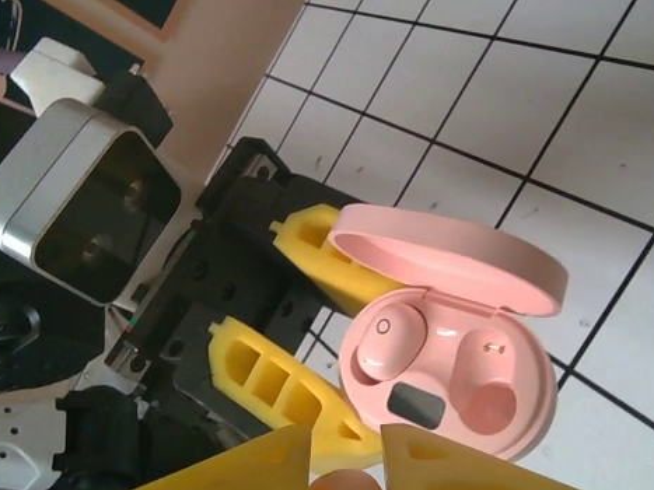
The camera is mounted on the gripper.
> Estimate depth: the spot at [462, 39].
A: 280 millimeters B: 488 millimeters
B
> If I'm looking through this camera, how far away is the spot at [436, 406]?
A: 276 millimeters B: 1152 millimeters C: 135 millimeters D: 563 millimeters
C
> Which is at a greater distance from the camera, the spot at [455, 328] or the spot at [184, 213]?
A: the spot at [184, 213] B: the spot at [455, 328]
A
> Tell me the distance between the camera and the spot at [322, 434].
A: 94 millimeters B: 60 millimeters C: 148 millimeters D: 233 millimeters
C
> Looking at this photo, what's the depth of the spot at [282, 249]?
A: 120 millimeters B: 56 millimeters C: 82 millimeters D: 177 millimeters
D
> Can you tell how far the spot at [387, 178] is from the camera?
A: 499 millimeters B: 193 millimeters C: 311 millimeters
A
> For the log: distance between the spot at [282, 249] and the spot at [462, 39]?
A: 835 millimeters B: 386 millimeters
B
